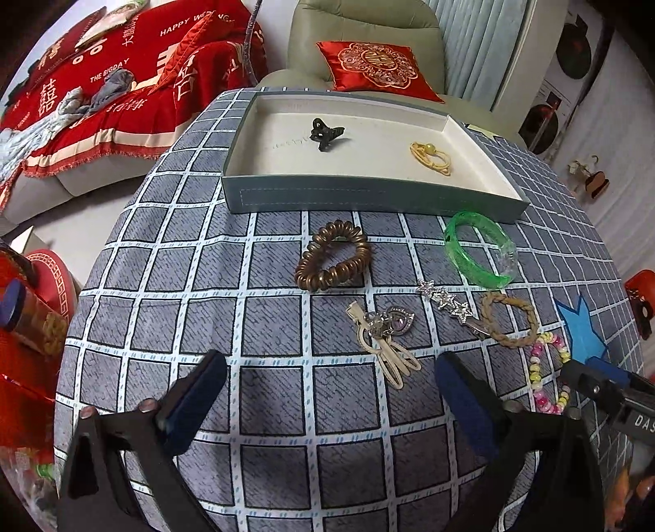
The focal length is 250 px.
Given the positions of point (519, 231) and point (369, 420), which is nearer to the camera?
point (369, 420)

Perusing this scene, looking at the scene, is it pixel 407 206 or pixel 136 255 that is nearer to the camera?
pixel 136 255

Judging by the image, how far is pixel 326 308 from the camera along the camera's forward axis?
0.148 meters

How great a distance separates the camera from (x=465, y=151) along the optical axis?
0.929 ft

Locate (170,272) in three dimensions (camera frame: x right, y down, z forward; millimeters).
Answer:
(-110, -5, 149)

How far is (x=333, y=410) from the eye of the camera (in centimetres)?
11.8

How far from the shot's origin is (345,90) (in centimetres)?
67.1

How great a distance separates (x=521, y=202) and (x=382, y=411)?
234 millimetres

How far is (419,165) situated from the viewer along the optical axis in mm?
243

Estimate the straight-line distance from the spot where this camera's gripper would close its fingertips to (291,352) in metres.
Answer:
0.021

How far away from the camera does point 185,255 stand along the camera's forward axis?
0.518ft

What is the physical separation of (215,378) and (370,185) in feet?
0.509

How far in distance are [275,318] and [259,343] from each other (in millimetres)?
17

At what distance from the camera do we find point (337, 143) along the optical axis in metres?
0.245

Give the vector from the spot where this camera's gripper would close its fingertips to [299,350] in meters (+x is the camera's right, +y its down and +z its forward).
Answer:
(-0.016, 0.003, 0.002)

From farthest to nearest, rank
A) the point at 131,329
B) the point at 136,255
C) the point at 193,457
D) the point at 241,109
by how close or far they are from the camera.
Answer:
the point at 241,109 > the point at 136,255 > the point at 131,329 > the point at 193,457

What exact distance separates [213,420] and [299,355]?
0.061 m

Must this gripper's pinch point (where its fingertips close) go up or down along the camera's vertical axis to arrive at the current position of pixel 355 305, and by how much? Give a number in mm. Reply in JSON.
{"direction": "up", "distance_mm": 21}

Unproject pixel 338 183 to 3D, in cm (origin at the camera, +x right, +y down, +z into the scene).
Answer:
(0.6, -6.8, 16.8)

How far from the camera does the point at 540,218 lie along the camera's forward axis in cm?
24.9

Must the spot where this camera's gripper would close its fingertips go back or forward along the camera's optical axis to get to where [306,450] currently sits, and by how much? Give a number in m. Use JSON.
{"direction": "back", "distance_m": 0.025}

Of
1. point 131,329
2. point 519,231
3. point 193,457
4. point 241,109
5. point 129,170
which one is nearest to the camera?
point 193,457

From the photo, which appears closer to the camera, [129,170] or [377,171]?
[377,171]

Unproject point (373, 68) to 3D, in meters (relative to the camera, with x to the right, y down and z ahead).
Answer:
(0.153, -0.750, 0.651)

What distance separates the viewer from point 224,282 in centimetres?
14.8

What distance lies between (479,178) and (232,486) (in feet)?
1.229

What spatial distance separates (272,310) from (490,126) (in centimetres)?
99.4
